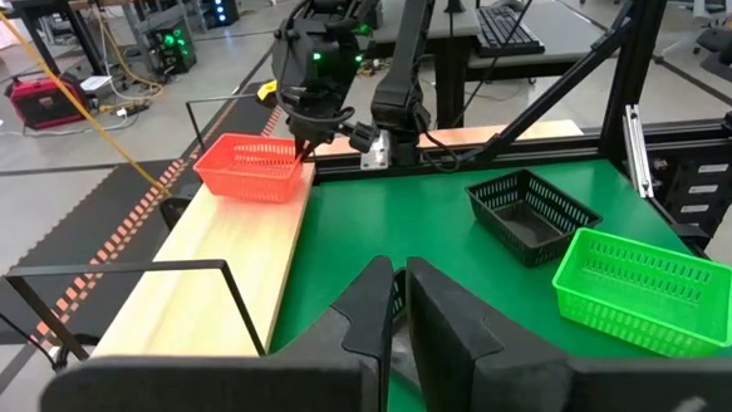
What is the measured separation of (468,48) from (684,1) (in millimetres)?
4075

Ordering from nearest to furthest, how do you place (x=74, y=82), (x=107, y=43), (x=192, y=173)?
(x=192, y=173) → (x=74, y=82) → (x=107, y=43)

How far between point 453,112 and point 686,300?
0.726 meters

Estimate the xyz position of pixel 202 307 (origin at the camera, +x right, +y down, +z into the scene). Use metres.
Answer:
(-0.195, 0.121, 0.482)

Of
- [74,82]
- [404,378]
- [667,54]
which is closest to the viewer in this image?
[404,378]

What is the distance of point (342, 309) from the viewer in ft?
0.244

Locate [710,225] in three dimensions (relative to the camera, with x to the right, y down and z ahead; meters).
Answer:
(0.682, 0.039, 0.803)

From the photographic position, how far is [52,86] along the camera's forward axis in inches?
136.53

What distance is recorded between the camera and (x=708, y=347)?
368 millimetres

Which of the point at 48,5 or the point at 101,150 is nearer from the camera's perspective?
the point at 101,150

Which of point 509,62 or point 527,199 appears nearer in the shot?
point 527,199

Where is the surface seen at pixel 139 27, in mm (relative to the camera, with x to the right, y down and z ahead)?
(-2468, -1954, 4392)

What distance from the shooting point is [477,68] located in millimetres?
1081

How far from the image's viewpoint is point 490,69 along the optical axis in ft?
3.451

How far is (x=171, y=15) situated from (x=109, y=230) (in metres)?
3.648

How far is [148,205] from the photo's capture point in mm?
2356

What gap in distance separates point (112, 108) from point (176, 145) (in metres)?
1.365

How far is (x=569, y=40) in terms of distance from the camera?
1.092 m

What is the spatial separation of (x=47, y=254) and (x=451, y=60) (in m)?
2.231

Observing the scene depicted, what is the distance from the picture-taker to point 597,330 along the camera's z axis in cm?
44.8

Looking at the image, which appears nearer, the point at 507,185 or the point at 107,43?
the point at 507,185

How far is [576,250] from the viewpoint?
1.637 feet

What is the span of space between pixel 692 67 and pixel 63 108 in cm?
530.1
